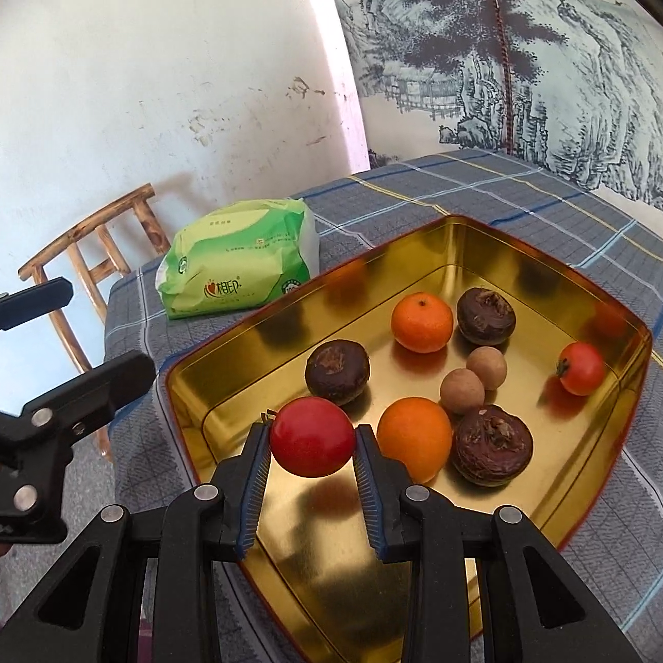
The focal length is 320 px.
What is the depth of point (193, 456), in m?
0.123
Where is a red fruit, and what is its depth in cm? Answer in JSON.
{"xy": [312, 441], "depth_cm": 10.4}
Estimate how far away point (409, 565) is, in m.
0.115
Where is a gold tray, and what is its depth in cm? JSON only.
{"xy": [341, 603], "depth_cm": 10.8}
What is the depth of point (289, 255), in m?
0.217
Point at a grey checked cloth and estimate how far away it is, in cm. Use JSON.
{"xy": [378, 205], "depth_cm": 35.0}
